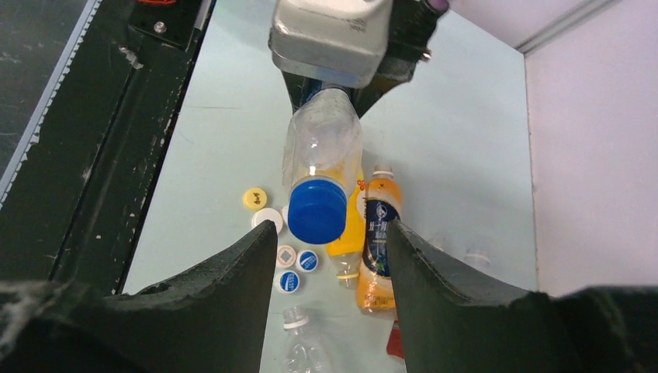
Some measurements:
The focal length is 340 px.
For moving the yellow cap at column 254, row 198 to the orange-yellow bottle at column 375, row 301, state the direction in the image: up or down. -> down
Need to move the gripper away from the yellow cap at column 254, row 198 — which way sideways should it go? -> right
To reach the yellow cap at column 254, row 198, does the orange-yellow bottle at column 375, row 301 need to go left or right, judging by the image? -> left
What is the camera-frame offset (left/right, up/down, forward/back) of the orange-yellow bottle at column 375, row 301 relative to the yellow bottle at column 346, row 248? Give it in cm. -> 3.9 right, then 6.9 down, then 0.5 back
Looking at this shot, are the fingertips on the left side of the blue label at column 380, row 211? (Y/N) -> Y
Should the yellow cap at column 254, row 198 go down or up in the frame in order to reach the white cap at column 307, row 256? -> down
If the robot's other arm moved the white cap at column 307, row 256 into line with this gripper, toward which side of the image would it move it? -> right
